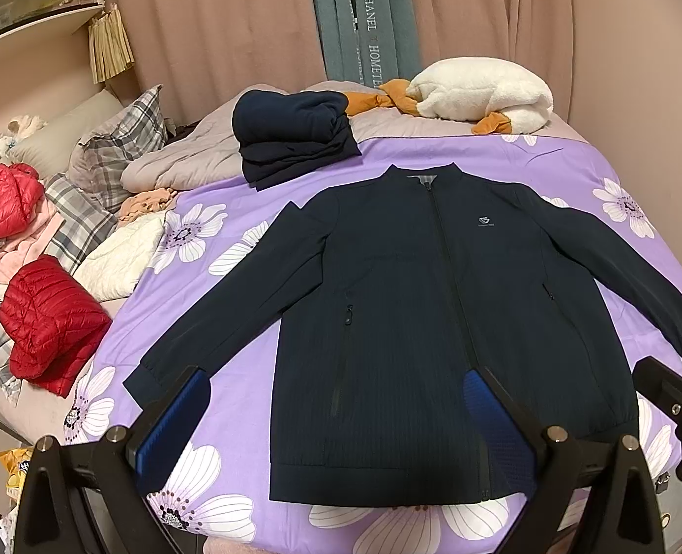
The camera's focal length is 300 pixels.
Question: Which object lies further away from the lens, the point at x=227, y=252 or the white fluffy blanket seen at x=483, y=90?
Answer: the white fluffy blanket seen at x=483, y=90

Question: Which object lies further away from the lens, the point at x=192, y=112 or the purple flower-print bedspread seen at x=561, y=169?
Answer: the point at x=192, y=112

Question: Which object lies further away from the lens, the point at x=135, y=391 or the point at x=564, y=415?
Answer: the point at x=135, y=391

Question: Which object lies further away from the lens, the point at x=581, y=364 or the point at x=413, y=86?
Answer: the point at x=413, y=86

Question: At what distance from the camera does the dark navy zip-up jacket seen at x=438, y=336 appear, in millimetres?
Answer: 383mm

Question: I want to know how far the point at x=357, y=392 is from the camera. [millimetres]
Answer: 346mm

